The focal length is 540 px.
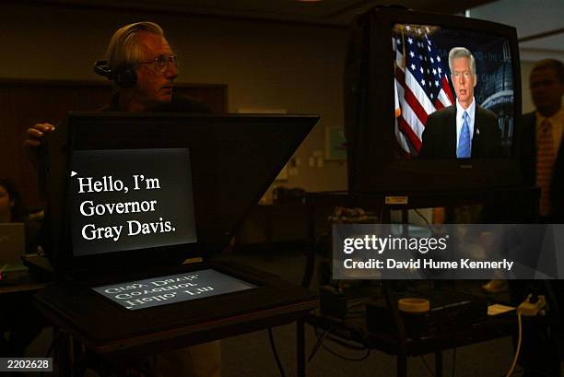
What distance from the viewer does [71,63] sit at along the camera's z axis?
5219 mm

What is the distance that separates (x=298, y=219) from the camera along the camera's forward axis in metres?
6.36

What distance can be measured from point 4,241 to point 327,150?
4.83 m

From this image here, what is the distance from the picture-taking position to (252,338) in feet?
11.0

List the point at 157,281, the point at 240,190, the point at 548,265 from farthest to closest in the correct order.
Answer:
the point at 548,265
the point at 240,190
the point at 157,281

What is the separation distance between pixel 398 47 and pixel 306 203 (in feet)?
1.60

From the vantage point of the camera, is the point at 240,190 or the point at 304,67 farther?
the point at 304,67

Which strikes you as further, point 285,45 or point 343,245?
point 285,45

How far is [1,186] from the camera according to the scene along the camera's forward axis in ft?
8.96

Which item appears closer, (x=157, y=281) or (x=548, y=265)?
(x=157, y=281)

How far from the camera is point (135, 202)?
889 mm

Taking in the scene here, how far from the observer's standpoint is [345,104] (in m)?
1.25

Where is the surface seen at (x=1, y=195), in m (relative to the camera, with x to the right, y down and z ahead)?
(-1.39, 0.04, 2.70)

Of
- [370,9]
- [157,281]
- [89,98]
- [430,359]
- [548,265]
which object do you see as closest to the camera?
[157,281]

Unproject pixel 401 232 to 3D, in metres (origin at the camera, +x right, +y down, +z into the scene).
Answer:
(0.38, 0.14, 1.71)

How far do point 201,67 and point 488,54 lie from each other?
4.73 metres

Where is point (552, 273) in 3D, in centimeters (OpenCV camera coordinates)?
(94, 30, 190)

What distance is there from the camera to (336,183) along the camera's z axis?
6699 millimetres

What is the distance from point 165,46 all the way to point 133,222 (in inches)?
16.9

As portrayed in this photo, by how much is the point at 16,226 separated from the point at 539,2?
5132mm

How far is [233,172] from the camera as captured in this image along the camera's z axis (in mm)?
989

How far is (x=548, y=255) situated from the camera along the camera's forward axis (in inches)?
71.6

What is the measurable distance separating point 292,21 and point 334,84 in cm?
92
